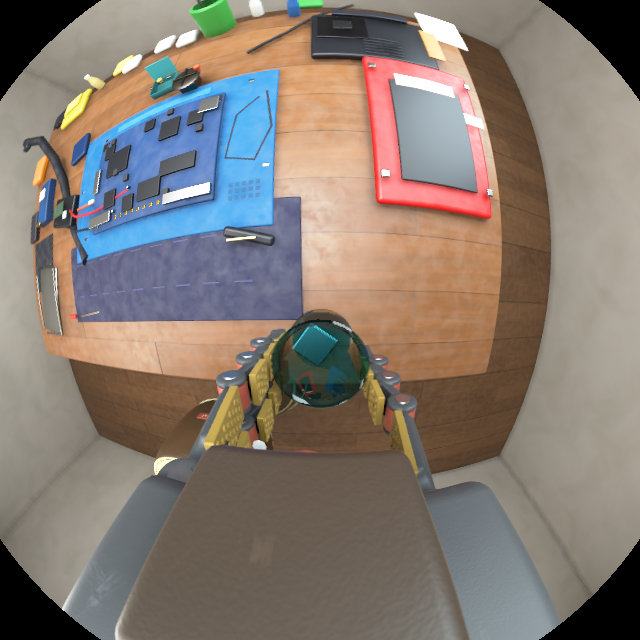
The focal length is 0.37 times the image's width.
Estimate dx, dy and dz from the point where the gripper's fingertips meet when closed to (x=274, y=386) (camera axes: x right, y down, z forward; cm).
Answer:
(-3.0, 1.0, -2.1)

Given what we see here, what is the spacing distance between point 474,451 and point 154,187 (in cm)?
278.8

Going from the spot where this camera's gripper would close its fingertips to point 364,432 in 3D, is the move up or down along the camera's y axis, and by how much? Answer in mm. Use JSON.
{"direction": "down", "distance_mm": 793}

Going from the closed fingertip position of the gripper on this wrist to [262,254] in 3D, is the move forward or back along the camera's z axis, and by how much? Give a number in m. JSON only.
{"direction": "forward", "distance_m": 0.363}

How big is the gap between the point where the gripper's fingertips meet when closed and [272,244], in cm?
42.0

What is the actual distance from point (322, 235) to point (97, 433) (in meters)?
3.554

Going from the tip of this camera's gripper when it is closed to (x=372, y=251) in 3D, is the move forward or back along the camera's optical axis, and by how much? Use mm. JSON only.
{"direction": "forward", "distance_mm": 365}

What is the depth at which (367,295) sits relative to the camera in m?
0.557

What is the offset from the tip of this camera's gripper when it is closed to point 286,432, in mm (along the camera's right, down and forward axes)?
(-247, 795, 1408)

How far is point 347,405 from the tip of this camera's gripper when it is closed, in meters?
1.455

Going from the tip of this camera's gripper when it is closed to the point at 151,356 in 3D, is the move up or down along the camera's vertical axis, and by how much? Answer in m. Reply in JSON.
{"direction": "down", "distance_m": 0.085}

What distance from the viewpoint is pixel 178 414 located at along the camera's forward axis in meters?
1.581

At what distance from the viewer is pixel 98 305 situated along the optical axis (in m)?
0.568

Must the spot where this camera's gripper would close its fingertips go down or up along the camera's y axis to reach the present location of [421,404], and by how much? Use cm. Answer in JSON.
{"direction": "down", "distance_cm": 57.5}

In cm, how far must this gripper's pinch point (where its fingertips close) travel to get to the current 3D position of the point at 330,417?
151.0

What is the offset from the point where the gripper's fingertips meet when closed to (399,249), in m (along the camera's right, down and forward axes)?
(0.193, -0.204, 0.362)

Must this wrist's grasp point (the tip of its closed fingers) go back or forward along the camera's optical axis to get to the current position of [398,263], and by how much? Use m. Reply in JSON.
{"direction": "forward", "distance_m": 0.370}

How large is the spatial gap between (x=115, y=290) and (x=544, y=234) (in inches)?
102.30

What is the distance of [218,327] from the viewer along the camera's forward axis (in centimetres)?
58.4

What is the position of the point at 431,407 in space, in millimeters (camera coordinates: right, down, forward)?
(822, 645, 1506)
